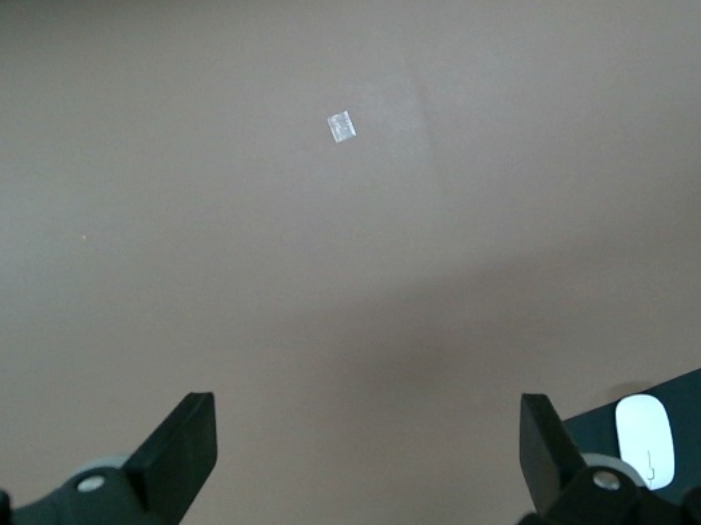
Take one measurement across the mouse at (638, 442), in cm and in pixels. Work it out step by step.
Real span ≈ 6.0 cm
Edges: (618, 445), (672, 438)
Apparent span = √((672 − 618)² + (445 − 438)²) = 54 px
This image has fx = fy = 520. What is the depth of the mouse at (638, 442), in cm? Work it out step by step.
Depth = focal length × real span ÷ apparent span = 520 × 6.0 ÷ 54 = 57.8 cm
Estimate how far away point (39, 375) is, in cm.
61.0
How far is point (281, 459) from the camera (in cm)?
60.6
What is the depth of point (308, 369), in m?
0.599
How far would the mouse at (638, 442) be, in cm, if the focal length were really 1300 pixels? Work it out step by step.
Depth = focal length × real span ÷ apparent span = 1300 × 6.0 ÷ 54 = 144.4 cm
